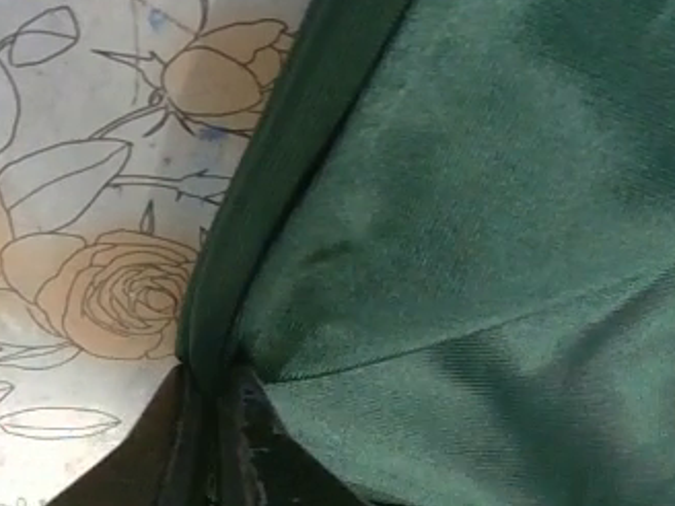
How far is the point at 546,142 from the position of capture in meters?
0.13

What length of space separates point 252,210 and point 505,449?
0.260 feet

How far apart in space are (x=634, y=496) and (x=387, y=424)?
0.227ft

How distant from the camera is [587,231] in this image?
0.466 feet

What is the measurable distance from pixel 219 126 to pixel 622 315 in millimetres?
80

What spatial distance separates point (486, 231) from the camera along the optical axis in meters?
0.14

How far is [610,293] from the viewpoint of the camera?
6.02 inches

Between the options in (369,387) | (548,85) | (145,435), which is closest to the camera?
(145,435)

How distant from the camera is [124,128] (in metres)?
0.12

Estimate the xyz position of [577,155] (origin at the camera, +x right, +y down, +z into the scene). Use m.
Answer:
(0.034, -0.014, 0.134)

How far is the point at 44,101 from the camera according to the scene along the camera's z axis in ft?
0.36

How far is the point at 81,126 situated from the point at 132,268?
0.03 meters

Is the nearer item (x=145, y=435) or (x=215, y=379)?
(x=145, y=435)

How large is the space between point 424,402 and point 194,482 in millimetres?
75

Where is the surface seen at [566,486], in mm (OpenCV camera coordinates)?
(46, 48, 189)

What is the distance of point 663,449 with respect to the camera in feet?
0.62

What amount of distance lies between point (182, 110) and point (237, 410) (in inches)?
1.59

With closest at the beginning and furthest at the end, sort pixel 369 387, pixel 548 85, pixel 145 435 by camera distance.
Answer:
pixel 145 435, pixel 548 85, pixel 369 387

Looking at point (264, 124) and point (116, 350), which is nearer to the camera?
point (264, 124)

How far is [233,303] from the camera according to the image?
0.441 feet

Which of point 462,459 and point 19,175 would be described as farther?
point 462,459

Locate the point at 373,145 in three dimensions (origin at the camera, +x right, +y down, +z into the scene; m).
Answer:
(0.005, -0.015, 0.127)

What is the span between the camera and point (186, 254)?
0.432ft
